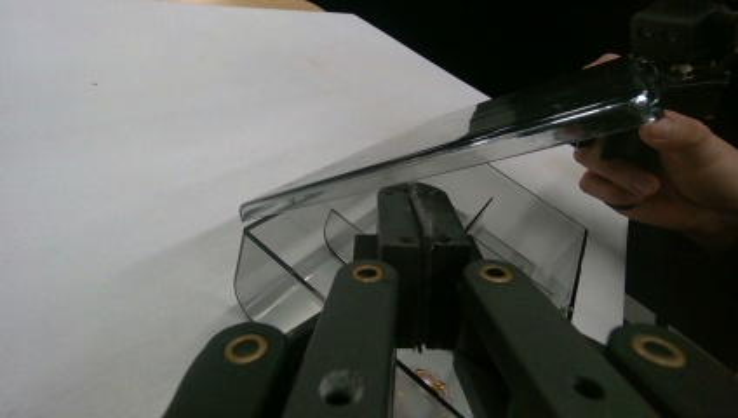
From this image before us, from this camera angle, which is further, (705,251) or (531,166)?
(531,166)

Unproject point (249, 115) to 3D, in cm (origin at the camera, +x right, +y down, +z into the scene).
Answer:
(-9.0, -7.0, 28.4)

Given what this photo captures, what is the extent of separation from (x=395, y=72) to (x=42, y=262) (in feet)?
1.42

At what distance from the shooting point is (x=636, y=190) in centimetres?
27.8

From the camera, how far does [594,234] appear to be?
0.35 meters

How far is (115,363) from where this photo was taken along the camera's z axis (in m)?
0.13

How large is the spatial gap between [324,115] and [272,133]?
66mm

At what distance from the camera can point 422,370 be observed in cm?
17.1

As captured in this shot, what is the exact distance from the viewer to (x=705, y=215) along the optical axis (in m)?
0.29

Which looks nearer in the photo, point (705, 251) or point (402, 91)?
point (705, 251)

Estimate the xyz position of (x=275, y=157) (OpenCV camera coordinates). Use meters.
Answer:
(-0.064, -0.035, 0.257)

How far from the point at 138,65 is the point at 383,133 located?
0.660 feet

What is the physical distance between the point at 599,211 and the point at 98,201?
0.43 m

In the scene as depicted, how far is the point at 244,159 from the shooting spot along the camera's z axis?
0.24 m

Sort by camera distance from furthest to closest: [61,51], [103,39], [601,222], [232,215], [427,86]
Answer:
[427,86], [601,222], [103,39], [61,51], [232,215]

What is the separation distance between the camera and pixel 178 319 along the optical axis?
0.15m

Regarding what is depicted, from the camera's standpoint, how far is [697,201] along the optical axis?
0.28 meters
